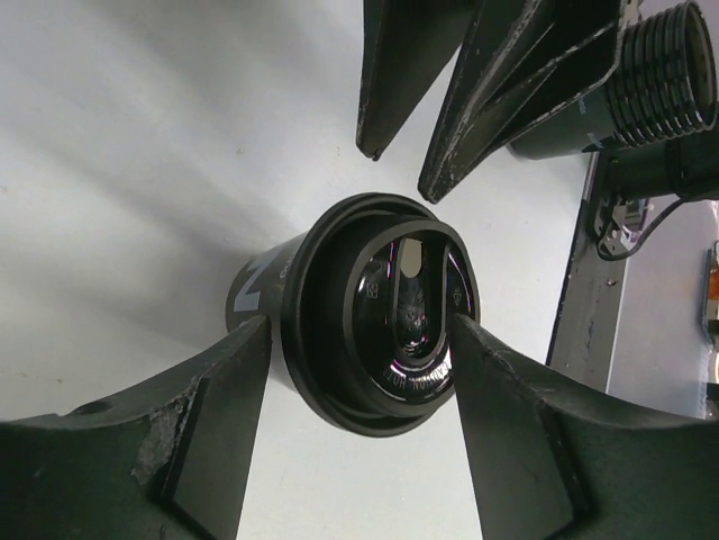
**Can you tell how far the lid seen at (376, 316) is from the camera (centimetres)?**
15.2 cm

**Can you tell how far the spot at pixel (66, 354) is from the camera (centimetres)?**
18.6 cm

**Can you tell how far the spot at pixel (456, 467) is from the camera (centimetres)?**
32.1 cm

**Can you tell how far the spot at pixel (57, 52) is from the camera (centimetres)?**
19.0 cm

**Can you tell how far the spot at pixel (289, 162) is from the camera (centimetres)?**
25.8 cm

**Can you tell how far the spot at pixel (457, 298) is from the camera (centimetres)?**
17.8 cm

